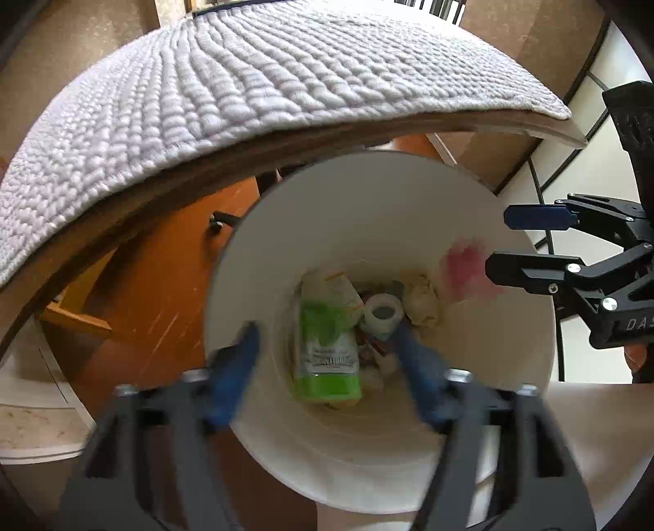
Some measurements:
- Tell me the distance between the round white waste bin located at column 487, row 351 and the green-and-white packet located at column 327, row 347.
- ~175 mm.
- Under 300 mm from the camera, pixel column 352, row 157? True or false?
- True.
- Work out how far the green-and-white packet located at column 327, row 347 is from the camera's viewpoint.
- ~250 mm.
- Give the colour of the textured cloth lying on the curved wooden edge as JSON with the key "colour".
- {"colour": "white"}
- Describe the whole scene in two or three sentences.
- A robot gripper with dark jaws and blue tips is held over a round white bin containing a few pieces of rubbish, including a green-and-white packet. A curved wooden edge topped with a white textured cloth runs across the upper part of the view, with a reddish-brown wooden floor beneath it. Another dark gripper is partly visible at the right.
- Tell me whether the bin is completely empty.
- No, there are several pieces of rubbish in it.
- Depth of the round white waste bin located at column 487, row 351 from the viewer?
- ~219 mm.
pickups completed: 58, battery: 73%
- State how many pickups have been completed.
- 58 pickups have been completed.
